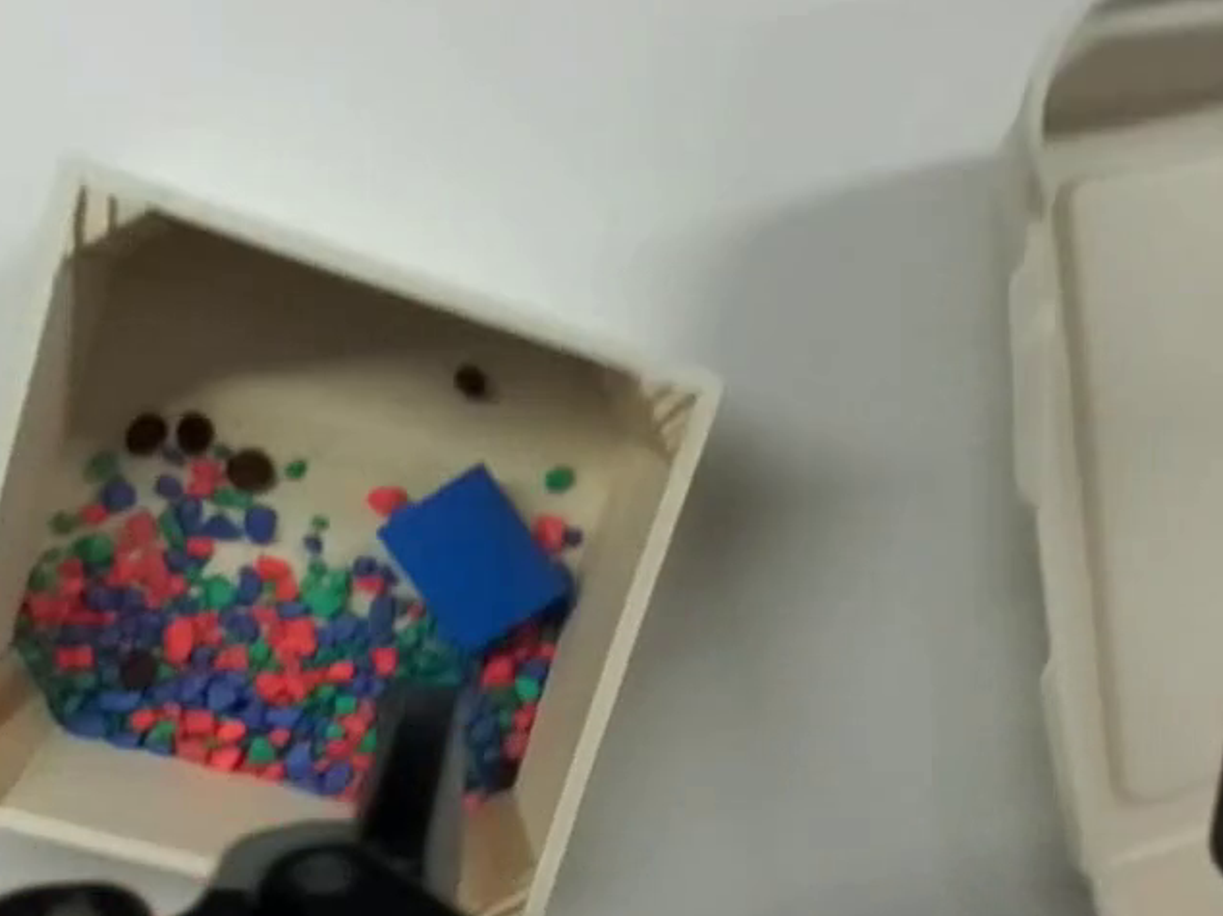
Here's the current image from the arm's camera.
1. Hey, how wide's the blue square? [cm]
2.9 cm
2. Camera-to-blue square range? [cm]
32.8 cm
